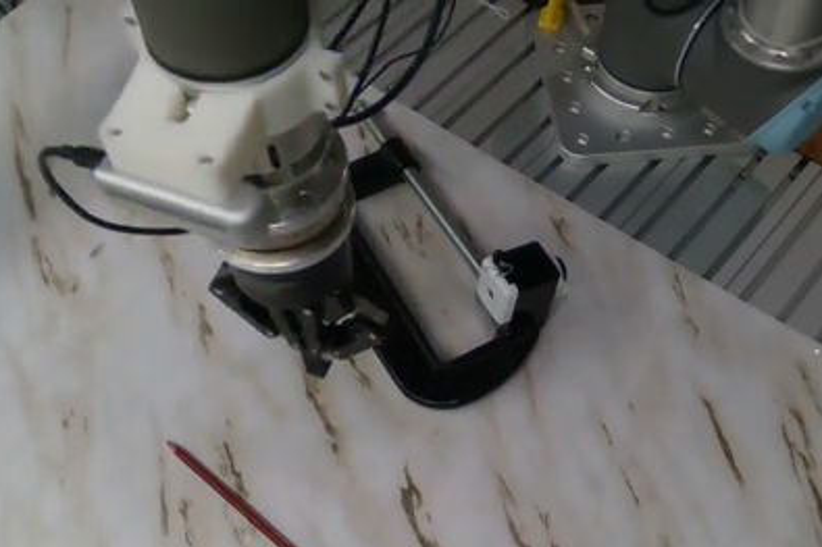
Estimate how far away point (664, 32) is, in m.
0.916
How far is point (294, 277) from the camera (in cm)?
55.0
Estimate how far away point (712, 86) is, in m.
0.905
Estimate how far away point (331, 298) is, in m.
0.594
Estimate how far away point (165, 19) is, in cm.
40.1
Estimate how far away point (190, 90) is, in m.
0.433
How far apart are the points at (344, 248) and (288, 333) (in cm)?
10.5
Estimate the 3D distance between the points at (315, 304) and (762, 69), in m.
0.484
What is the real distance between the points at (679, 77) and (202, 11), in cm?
64.2
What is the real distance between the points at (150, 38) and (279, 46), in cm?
5.6
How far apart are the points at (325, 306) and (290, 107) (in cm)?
17.2
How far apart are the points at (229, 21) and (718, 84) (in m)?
0.614
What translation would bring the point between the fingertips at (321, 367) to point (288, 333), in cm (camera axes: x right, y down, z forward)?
-1.5, -2.2, -5.0
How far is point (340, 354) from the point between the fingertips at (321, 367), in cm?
5.8
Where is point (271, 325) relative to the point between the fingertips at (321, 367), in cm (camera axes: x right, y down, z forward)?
-2.7, -2.8, -4.8
